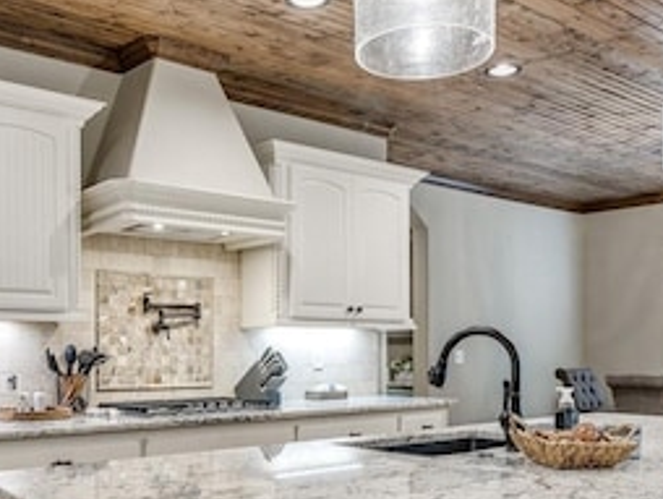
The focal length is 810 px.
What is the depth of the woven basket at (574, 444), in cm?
215.6
